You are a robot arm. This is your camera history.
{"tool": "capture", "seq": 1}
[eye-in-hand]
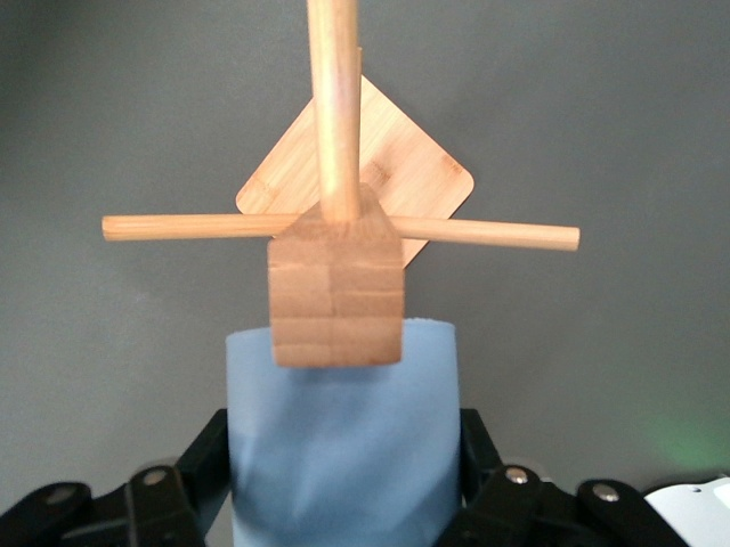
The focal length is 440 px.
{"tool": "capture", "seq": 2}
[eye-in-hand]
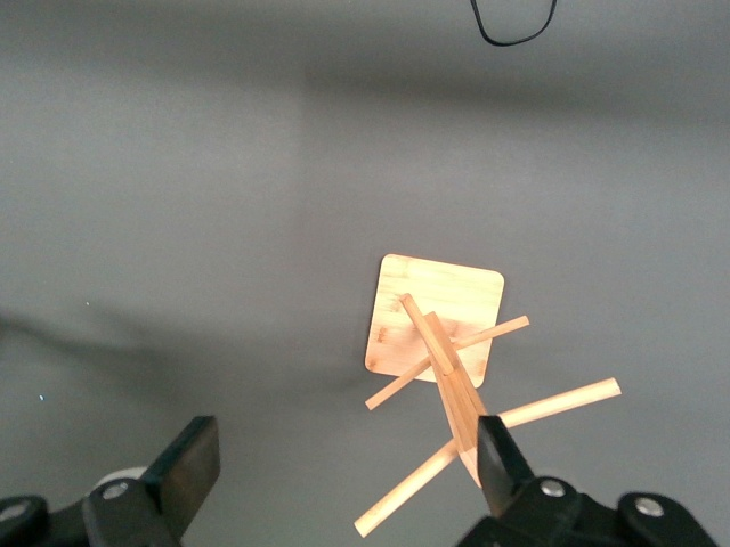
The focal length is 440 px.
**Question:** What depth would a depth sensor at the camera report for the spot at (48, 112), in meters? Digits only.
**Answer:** 0.570

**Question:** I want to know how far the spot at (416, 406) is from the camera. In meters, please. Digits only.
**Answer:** 0.608

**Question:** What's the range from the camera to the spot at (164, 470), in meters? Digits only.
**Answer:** 0.116

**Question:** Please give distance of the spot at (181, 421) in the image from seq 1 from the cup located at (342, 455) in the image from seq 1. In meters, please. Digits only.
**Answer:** 0.410

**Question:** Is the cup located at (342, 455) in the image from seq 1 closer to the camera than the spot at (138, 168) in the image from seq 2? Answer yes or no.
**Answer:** yes

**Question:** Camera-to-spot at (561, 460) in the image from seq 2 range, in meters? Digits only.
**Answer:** 0.613

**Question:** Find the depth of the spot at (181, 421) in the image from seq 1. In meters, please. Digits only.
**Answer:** 0.460

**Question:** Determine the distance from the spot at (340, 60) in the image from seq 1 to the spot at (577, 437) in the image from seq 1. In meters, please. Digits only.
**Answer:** 0.506

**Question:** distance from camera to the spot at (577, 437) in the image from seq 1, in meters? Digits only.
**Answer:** 0.476

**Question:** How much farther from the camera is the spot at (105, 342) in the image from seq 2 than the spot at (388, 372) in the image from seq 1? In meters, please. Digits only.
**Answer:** 0.492

